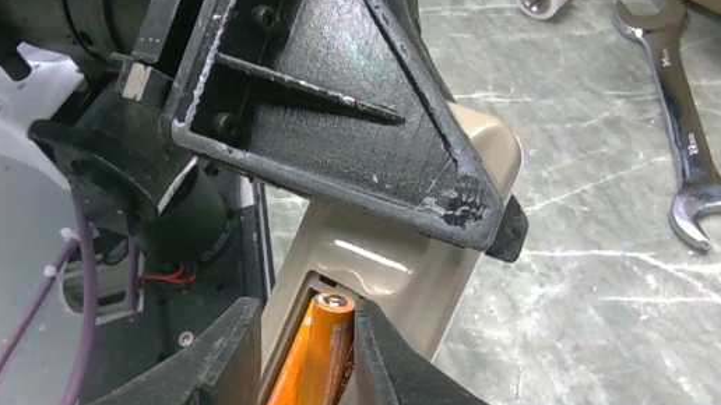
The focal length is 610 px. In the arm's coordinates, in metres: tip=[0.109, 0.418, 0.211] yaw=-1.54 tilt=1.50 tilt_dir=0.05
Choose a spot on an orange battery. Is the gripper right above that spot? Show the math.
Orange battery: at (329, 347)
Spot straight below the gripper: (312, 323)
Error right in the picture ≈ 0.003 m
Error up in the picture ≈ -0.005 m
Picture right, in the arm's axes = (cos(yaw), sin(yaw)) = (cos(-1.54), sin(-1.54)) = (0.031, -1.000)
Picture up, in the arm's axes = (-sin(yaw), cos(yaw)) = (1.000, 0.031)
Move = error right * picture right + error up * picture up = 0.003 * (0.031, -1.000) + (-0.005) * (1.000, 0.031) = (-0.005, -0.003) m
New position = tip + move = (0.109, 0.418) + (-0.005, -0.003) = (0.104, 0.415) m
Length of the move = sqrt((-0.005)^2 + (-0.003)^2) = 0.006 m
Lined up (within 0.02 m)? 0.006 < 0.02, so yes
